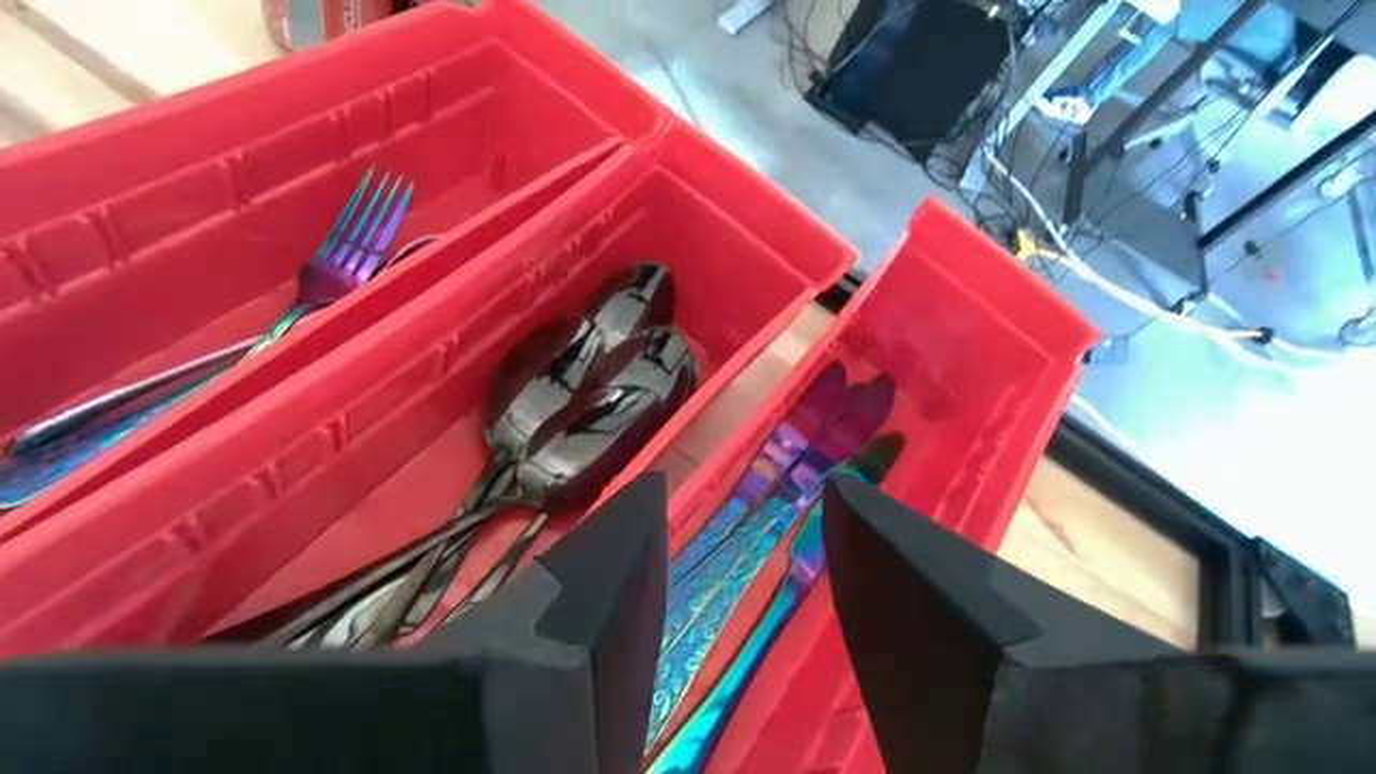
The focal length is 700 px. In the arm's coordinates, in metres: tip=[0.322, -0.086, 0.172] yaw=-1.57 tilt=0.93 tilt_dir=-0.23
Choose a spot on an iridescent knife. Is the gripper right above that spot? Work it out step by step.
Iridescent knife: at (723, 699)
Going straight down, the gripper lands at: (569, 675)
Offset right in the picture ≈ 0.063 m
Offset up in the picture ≈ -0.006 m
Picture right, in the arm's axes = (cos(yaw), sin(yaw)) = (cos(-1.57), sin(-1.57)) = (0.001, -1.000)
Picture up, in the arm's axes = (-sin(yaw), cos(yaw)) = (1.000, 0.001)
Move = offset right · picture right + offset up · picture up = 0.063 · (0.001, -1.000) + (-0.006) · (1.000, 0.001) = (-0.006, -0.063) m
New position = tip + move = (0.322, -0.086) + (-0.006, -0.063) = (0.316, -0.149) m
Distance to move = √((-0.006)² + (-0.063)²) = 0.063 m
Lined up (within 0.02 m)? 0.063 ≥ 0.02, so no
